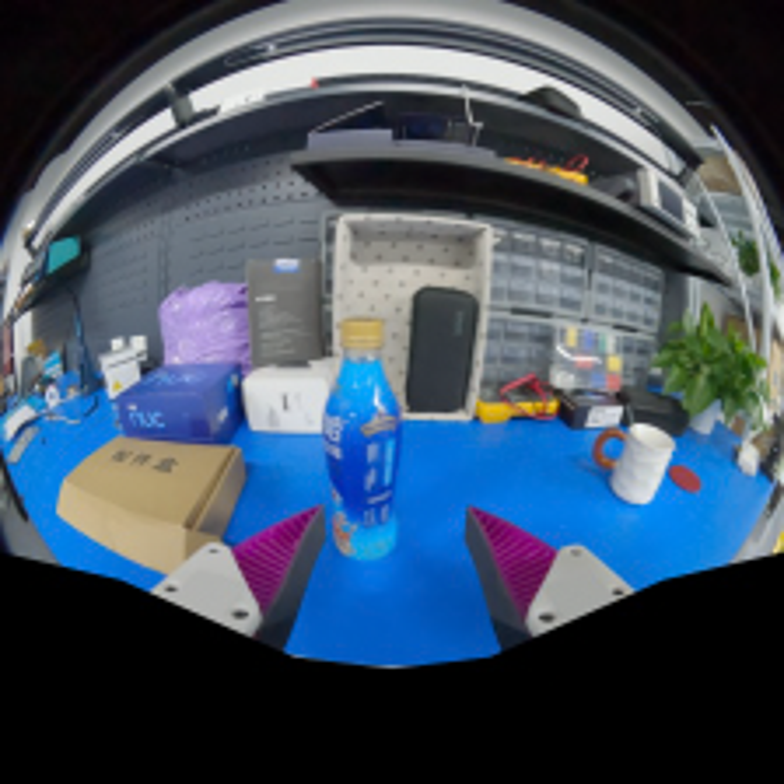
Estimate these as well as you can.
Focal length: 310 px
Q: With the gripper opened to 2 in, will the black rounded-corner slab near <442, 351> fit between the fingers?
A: Nope
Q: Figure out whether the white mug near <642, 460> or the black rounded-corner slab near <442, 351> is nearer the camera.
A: The white mug
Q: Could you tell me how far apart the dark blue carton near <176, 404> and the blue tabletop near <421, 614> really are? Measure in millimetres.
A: 408 mm
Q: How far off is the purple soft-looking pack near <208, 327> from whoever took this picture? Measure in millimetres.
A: 511 mm
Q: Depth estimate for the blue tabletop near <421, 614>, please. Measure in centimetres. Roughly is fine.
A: 20 cm
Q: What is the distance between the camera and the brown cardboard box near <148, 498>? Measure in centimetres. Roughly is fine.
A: 21 cm
